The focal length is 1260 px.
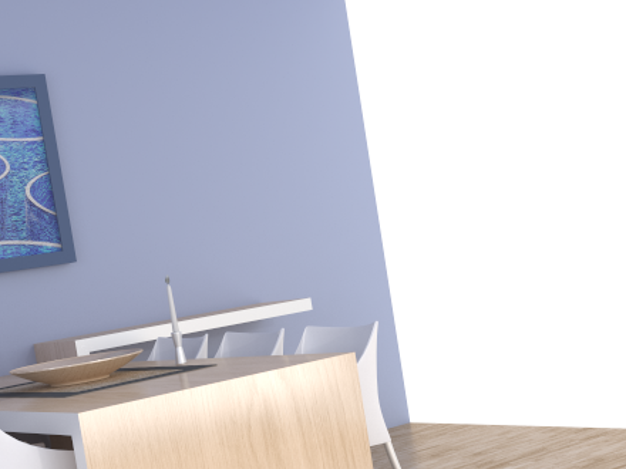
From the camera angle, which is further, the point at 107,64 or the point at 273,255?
the point at 273,255

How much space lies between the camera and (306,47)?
7109mm

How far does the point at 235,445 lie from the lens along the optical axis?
387cm

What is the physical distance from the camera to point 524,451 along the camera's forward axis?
19.0ft

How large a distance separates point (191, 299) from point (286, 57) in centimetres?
148

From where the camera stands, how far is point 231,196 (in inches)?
265

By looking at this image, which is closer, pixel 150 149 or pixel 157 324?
pixel 157 324

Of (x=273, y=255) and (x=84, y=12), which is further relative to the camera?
(x=273, y=255)

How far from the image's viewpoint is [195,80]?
6.67 metres

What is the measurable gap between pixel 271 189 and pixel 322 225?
379 millimetres

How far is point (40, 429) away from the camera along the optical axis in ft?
12.5

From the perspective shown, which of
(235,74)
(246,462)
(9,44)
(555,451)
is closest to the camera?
(246,462)

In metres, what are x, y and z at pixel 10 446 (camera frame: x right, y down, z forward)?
(-0.87, 0.61, 3.63)

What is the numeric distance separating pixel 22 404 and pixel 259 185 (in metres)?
2.86

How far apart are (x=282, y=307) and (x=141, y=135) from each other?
1.13m

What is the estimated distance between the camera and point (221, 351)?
17.2 ft

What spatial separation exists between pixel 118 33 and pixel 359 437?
3052mm

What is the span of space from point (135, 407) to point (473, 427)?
3373 mm

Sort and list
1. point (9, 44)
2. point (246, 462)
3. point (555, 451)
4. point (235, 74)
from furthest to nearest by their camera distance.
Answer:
point (235, 74) > point (9, 44) > point (555, 451) > point (246, 462)

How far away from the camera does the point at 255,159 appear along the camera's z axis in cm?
683

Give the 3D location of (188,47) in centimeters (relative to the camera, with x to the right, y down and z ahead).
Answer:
(-64, -97, 667)

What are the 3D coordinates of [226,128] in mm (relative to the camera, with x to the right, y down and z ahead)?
(-452, -556, 6751)

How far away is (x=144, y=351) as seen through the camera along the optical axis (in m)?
6.34
